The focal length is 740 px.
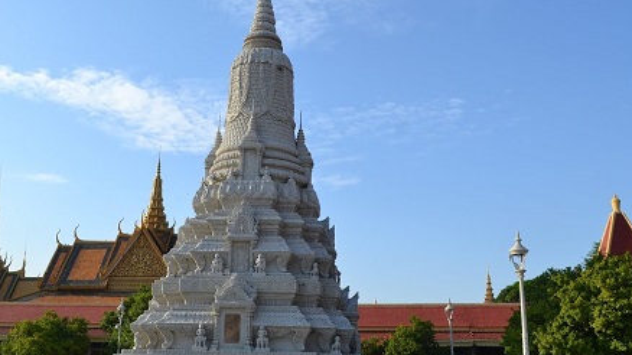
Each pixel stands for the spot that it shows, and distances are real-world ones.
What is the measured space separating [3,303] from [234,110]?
86.2 ft

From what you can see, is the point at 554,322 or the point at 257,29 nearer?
the point at 554,322

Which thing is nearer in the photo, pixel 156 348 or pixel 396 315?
pixel 156 348

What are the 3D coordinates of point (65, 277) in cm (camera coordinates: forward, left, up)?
(5833, 1992, -797)

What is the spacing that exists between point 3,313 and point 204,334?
86.9ft

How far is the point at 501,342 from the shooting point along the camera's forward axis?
140ft

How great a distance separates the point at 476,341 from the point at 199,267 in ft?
66.9

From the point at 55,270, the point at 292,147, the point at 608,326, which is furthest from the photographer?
the point at 55,270

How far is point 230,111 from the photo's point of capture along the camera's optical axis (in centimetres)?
3779

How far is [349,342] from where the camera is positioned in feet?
112

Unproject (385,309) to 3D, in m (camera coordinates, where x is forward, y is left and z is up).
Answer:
(50.36, -4.73, -8.95)

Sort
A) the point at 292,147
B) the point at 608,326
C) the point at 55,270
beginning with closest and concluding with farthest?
1. the point at 608,326
2. the point at 292,147
3. the point at 55,270

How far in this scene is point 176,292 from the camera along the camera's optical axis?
107 ft

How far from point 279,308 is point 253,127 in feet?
31.2

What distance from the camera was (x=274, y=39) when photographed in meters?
39.5

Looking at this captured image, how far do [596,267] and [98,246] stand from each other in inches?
1667

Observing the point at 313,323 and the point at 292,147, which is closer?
the point at 313,323

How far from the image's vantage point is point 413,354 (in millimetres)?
42961

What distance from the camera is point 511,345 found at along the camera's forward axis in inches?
1505

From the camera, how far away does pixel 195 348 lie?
3022 cm

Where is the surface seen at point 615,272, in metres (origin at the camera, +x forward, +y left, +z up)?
(30.18, -12.06, -3.81)

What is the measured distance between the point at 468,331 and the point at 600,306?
17729mm

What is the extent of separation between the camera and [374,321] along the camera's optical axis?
163ft
